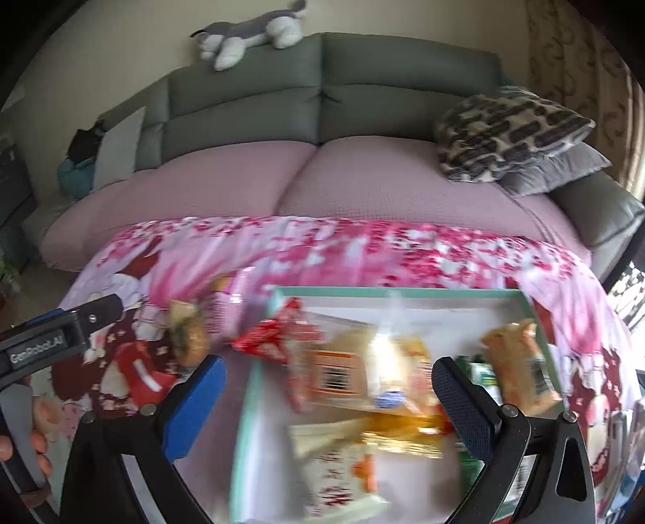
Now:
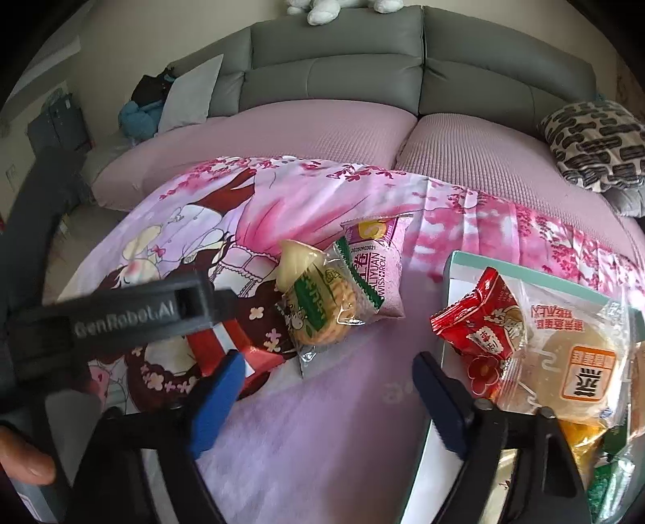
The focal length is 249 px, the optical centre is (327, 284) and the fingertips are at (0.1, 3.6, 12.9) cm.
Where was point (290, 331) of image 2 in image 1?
[176, 359]
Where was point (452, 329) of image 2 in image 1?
[250, 347]
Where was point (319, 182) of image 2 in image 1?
[203, 242]
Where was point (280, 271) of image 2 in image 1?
[170, 321]
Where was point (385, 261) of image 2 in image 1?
[224, 305]
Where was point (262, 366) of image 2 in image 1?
[166, 383]
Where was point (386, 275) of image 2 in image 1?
[224, 315]
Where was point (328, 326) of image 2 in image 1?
[189, 353]
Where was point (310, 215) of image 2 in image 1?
[195, 272]
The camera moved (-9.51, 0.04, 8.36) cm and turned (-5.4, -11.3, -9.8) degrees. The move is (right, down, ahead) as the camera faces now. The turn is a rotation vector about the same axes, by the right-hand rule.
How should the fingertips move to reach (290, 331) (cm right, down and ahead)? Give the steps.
Match in image 1: (176, 359)
Lens distortion: too large to triangulate
Estimated depth: about 16.6 cm
Right of the camera = (x - centre x) * depth / focal length = (290 - 327) * 16.6 / 249 = -2.5 cm
Down from the camera = (y - centre y) * depth / focal length = (331 - 284) * 16.6 / 249 = 3.1 cm
From the fingertips = (right, down, depth) - fingertips = (-2.5, 3.1, 16.6) - (0.1, 3.6, 12.9) = (-2.6, -0.5, 3.7) cm
Between the fingers? no
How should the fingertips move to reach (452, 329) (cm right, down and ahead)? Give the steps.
Match in image 1: (250, 347)
Lens distortion: too large to triangulate
Estimated depth: about 11.7 cm
Right of the camera: about 6.6 cm
Down from the camera: about 2.3 cm
From the fingertips = (right, down, depth) - fingertips = (6.6, 2.3, 11.7) - (0.1, 3.6, 12.9) = (6.5, -1.3, -1.2) cm
Between the fingers? no
